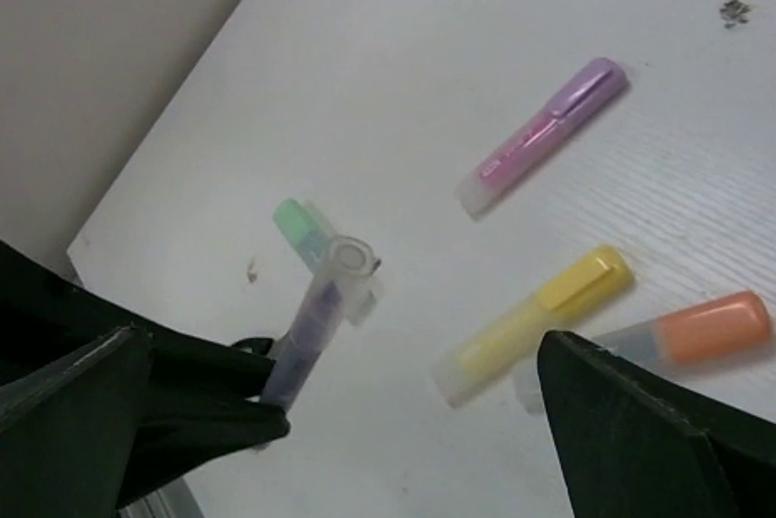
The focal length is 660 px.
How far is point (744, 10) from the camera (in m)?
0.350
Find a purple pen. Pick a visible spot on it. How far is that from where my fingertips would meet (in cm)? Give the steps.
Where the fingertips would meet: at (340, 344), depth ≈ 14.9 cm
Purple pen: at (598, 84), depth ≈ 37.2 cm
Forward = object depth - fingertip depth = 37.2 - 14.9 = 22.3 cm
Right of the fingertips ≈ 14.6 cm
Down from the fingertips ≈ -11.4 cm
Distance = sqrt(forward^2 + right^2 + down^2) = sqrt(22.3^2 + 14.6^2 + (-11.4)^2) = 29.0 cm
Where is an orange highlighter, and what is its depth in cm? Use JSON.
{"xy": [728, 325], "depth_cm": 28.1}
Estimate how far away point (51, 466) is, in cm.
10.3
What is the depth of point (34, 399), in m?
0.101
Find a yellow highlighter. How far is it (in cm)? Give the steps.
Location: (602, 274)
Edge pixels: (440, 389), (622, 260)
Span in the image = sqrt((622 - 440)^2 + (389 - 260)^2) = 223 px
True span ≈ 11.7 cm
Distance = focal length * true span / span in the image = 660 * 11.7 / 223 = 34.6 cm
